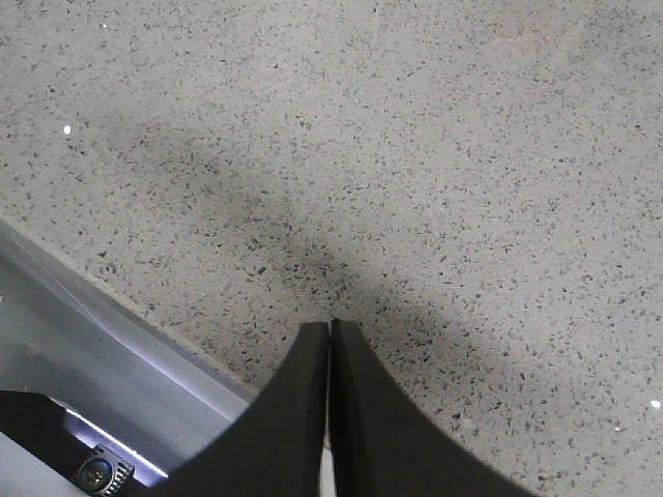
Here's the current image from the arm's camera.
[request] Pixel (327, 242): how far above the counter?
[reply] ~0cm
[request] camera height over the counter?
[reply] ~20cm
